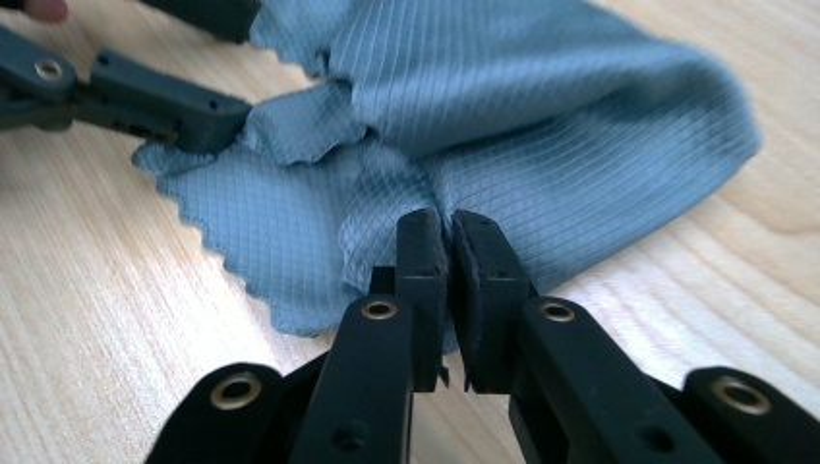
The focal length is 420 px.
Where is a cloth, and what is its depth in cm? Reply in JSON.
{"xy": [540, 107], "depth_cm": 11.4}
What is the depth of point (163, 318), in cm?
12.1
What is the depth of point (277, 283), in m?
0.105
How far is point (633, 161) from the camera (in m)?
0.109
